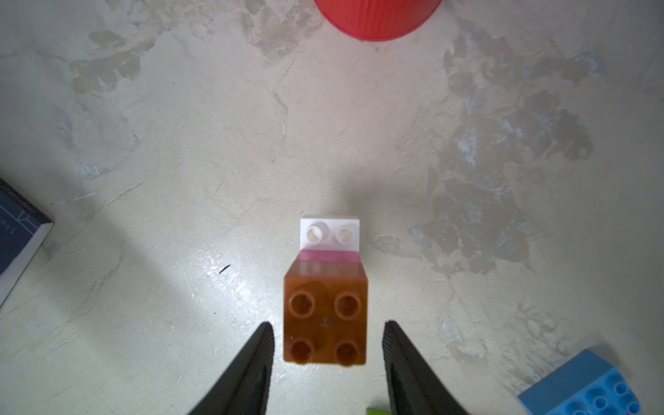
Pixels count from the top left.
How far is the brown brick from the end effector fingertips? (Unit: mm) Roughly is fine.
16 mm.
